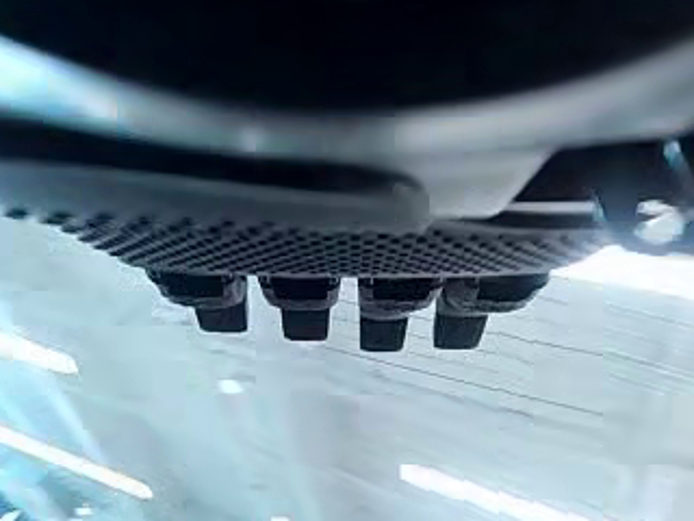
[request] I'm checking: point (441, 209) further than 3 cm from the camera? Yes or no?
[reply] yes
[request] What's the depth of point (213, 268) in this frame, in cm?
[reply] ~9.3 cm
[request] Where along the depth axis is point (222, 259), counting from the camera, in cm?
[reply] ~8.7 cm
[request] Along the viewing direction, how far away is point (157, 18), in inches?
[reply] ~1.9 in
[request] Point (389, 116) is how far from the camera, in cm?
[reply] ~5.2 cm
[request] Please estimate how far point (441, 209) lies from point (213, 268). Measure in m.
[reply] ~0.041 m
